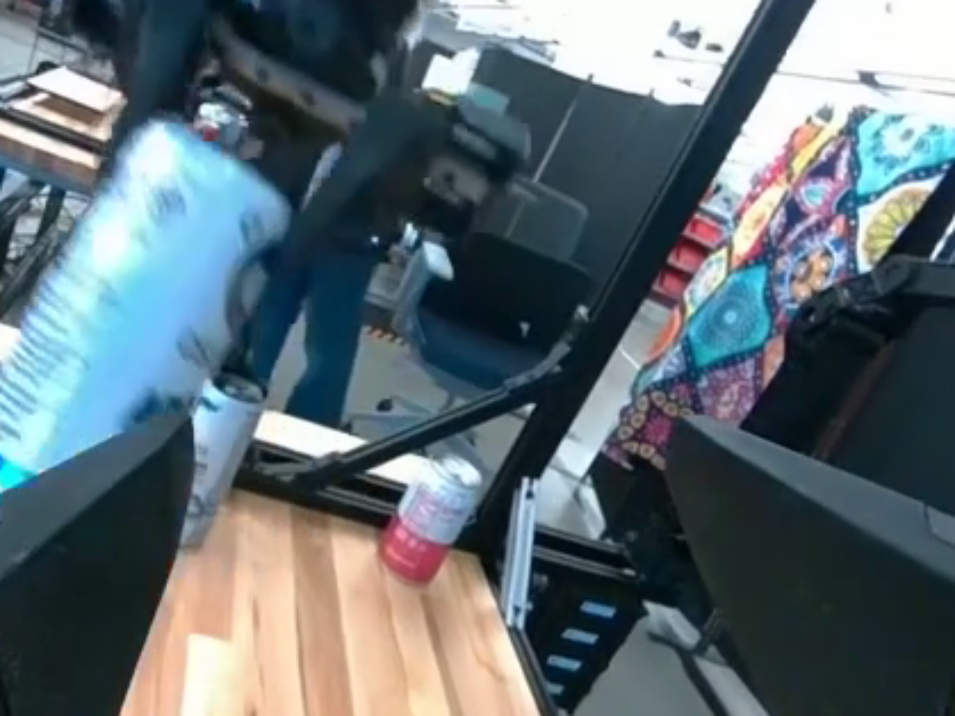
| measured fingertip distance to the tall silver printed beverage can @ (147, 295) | 0.13 m |
